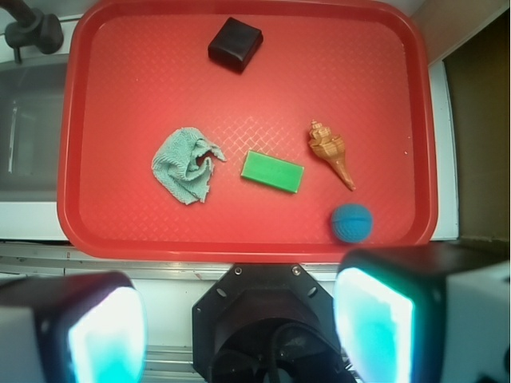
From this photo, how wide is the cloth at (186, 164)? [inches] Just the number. 2.4
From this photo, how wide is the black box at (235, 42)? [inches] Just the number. 1.7
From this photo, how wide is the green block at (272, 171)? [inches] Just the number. 1.1
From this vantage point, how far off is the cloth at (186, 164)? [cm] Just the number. 25.6
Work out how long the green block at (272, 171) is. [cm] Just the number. 6.0
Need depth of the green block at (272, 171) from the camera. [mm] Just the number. 273
